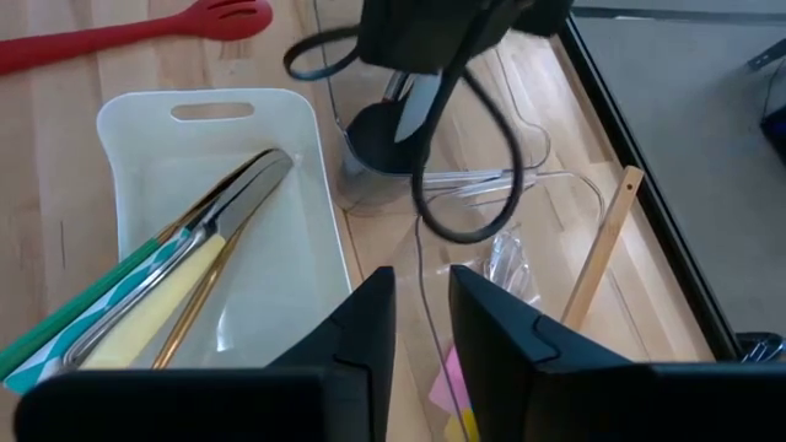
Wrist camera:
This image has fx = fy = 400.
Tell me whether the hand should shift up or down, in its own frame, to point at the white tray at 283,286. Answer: down
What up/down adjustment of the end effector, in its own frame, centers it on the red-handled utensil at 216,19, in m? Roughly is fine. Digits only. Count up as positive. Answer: 0.10
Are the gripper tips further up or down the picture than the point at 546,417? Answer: Up
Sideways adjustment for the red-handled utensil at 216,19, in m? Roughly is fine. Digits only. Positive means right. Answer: -0.18
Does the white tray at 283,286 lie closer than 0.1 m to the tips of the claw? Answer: No
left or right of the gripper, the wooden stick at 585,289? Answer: right
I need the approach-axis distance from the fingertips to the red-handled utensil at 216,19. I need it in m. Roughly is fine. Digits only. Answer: 0.32
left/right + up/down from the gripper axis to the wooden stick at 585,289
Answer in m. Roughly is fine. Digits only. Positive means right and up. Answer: 0.14, -0.11
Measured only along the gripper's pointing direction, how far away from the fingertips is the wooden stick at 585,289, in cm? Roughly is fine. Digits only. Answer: 18
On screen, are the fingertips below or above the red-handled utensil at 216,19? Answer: Below
